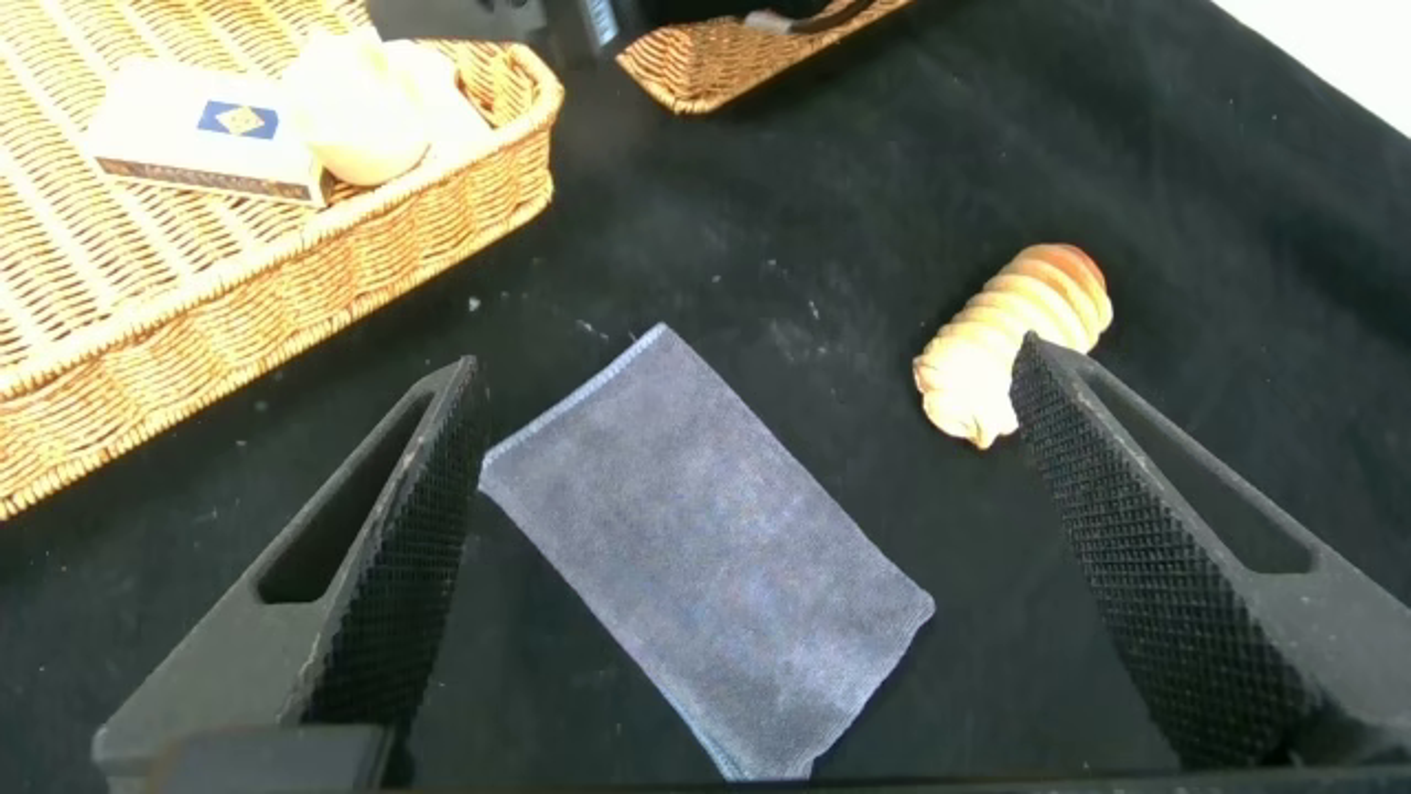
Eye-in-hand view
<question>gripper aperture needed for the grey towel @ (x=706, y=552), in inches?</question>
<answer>4.5 inches.</answer>
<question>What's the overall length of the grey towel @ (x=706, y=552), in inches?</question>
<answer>7.1 inches.</answer>
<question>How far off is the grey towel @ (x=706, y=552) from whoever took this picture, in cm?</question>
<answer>29.8 centimeters.</answer>
